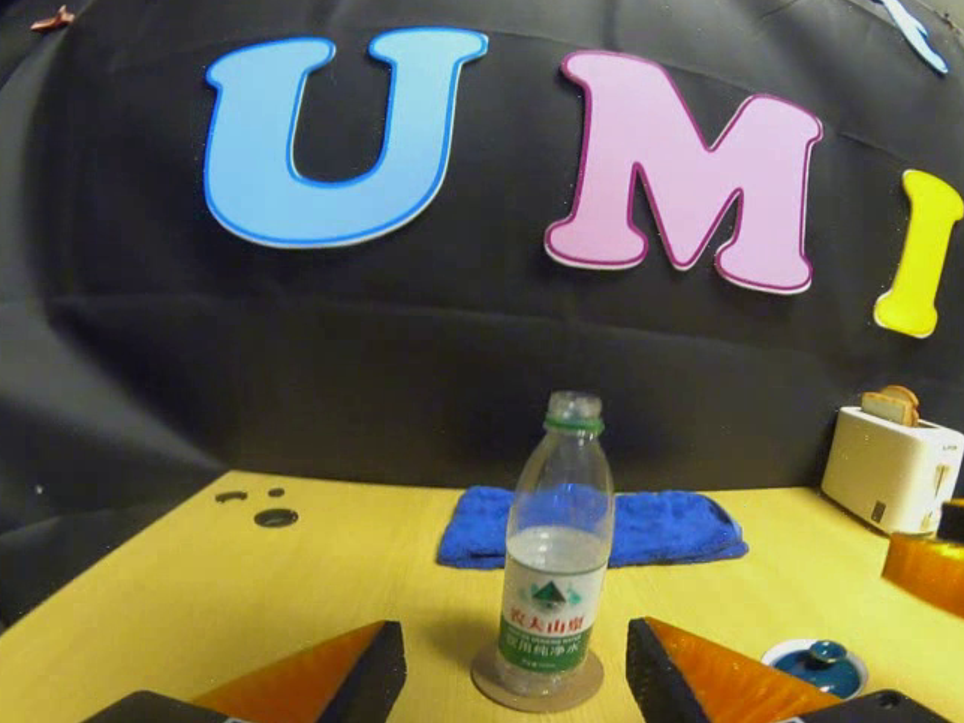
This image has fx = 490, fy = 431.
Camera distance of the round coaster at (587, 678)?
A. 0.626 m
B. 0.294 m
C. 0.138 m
B. 0.294 m
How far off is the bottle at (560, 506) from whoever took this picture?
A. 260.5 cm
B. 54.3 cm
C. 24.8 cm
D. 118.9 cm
C. 24.8 cm
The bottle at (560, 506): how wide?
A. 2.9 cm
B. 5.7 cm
B. 5.7 cm
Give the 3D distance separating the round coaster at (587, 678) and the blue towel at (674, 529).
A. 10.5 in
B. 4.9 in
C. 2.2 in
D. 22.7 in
A. 10.5 in
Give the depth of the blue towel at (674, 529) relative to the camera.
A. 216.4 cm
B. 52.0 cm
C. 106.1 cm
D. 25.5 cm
B. 52.0 cm
